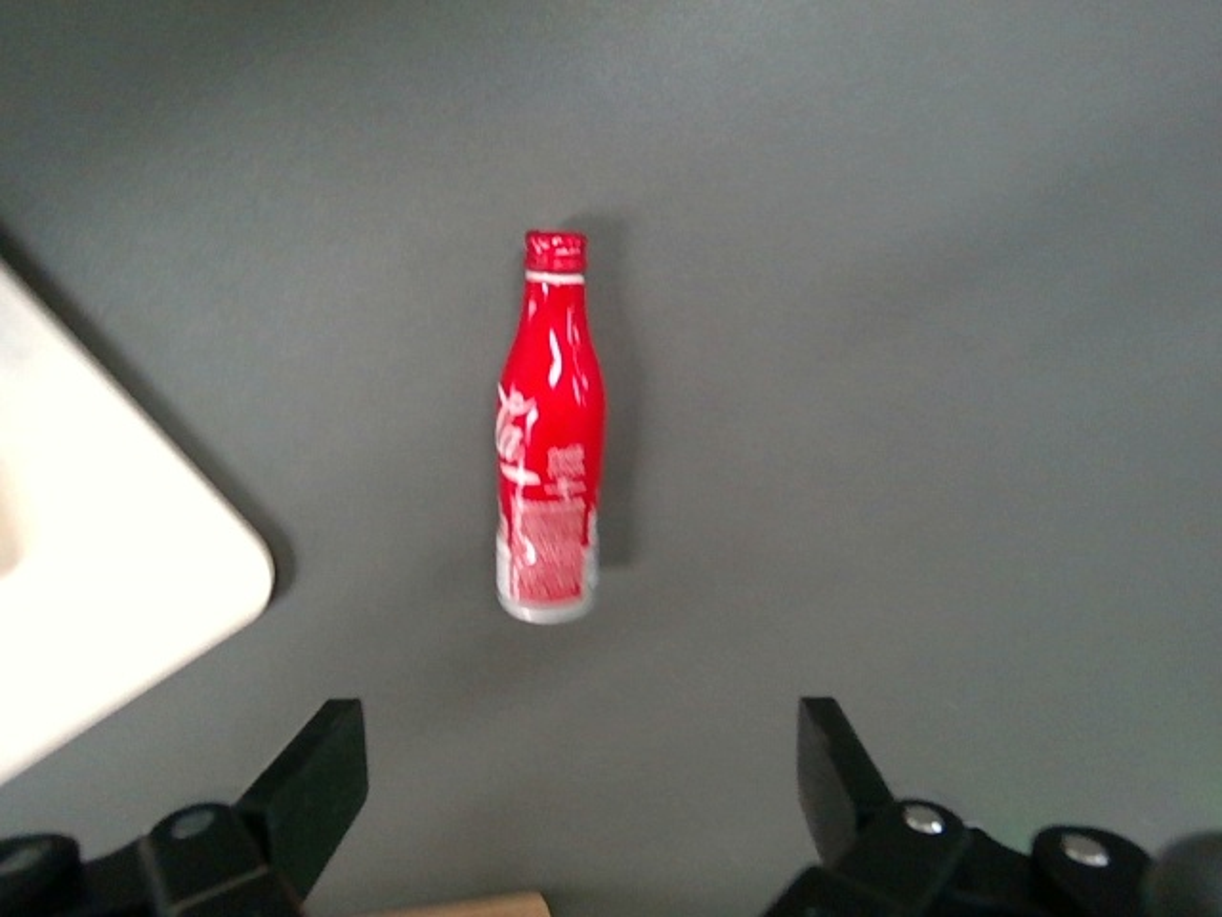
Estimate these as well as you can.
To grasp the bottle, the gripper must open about 5.0cm.
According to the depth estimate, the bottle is 32.9cm from the camera.
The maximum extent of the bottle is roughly 18.5cm.
